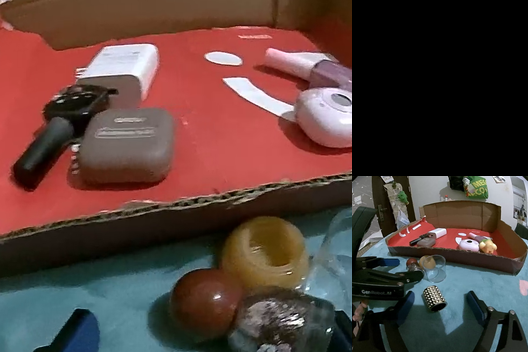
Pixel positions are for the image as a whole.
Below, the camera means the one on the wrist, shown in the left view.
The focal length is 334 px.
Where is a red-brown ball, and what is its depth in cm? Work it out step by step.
Position in the image: (206, 305)
Edge pixels: (189, 332), (220, 269)
Size in pixels = √((220 − 189)² + (332 − 269)²) = 70 px
True size ≈ 2.4 cm
Distance from the camera = focal length × true size ÷ size in pixels = 334 × 2.4 ÷ 70 = 11.5 cm
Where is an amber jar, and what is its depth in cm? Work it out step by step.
Position in the image: (265, 252)
Edge pixels: (218, 259), (306, 250)
Size in pixels = √((306 − 218)² + (259 − 250)²) = 88 px
True size ≈ 3.5 cm
Distance from the camera = focal length × true size ÷ size in pixels = 334 × 3.5 ÷ 88 = 13.3 cm
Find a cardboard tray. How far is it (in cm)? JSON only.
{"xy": [211, 200], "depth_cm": 10.7}
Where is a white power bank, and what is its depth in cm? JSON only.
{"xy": [125, 68], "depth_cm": 19.0}
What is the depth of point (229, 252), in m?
0.127
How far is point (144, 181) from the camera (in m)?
0.156
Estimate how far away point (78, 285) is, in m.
0.128
